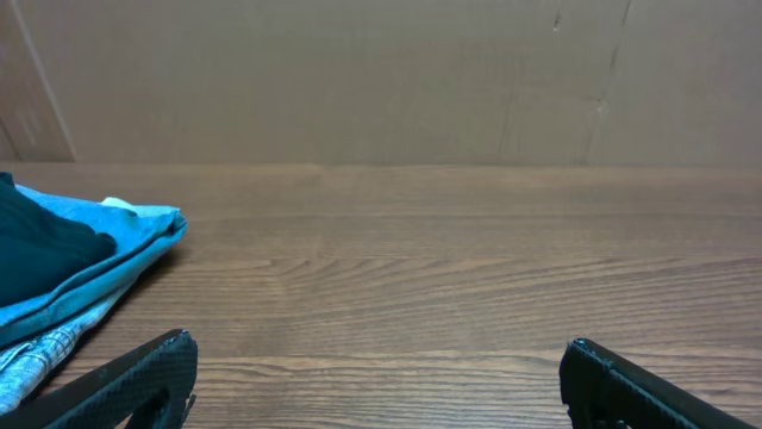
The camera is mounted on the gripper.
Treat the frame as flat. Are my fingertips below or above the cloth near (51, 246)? below
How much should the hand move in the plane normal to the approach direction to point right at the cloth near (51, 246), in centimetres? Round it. 25 cm to the left and 8 cm down
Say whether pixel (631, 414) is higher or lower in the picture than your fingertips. lower
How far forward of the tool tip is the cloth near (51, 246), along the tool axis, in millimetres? 177 mm
